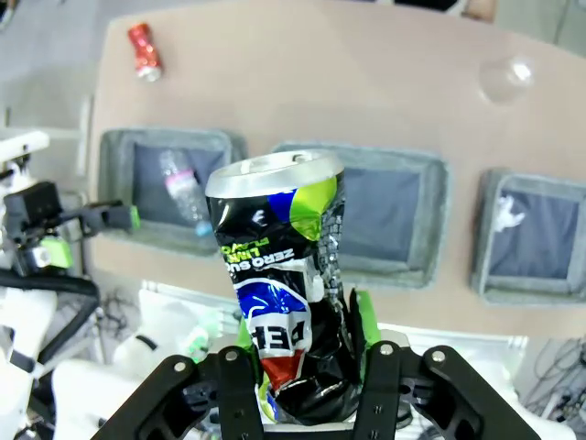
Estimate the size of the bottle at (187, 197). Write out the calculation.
Actual span: about 17.4 cm
Edges: (166, 150), (205, 235)
Span in the image = sqrt((205 - 166)^2 + (235 - 150)^2) = 94 px
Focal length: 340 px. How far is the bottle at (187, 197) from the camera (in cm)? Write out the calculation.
Depth = focal length * actual span / span in the image = 340 * 17.4 / 94 = 62.9 cm
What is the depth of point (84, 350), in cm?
200.6
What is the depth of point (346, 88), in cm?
54.7
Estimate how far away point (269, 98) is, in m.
0.576
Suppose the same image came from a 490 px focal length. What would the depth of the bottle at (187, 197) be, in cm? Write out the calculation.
Depth = focal length * actual span / span in the image = 490 * 17.4 / 94 = 90.7 cm
